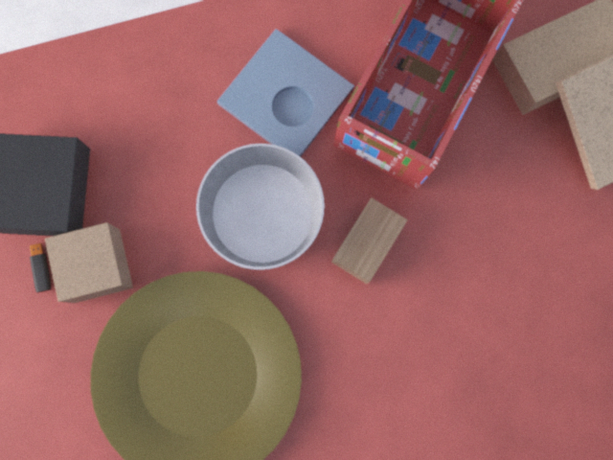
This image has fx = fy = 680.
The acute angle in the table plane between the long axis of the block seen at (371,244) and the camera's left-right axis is 58°.
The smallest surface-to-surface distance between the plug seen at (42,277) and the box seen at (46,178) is 0.8cm.
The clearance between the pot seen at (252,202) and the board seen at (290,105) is 1.1cm.
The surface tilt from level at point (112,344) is 13°.
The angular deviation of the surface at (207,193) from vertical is 11°.
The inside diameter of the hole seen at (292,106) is 4.6cm.
